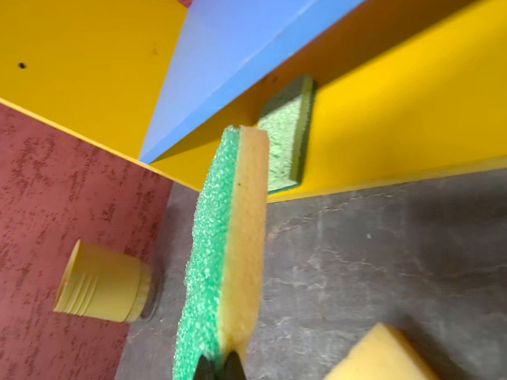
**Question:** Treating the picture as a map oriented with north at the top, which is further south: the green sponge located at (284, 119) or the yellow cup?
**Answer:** the yellow cup

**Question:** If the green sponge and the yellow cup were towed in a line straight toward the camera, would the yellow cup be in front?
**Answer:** no

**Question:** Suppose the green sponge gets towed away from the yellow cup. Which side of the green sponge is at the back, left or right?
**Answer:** left

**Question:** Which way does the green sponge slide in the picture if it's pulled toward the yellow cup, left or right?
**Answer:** left

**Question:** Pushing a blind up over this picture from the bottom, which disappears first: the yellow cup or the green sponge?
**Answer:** the yellow cup

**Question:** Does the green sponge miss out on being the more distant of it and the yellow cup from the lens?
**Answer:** yes

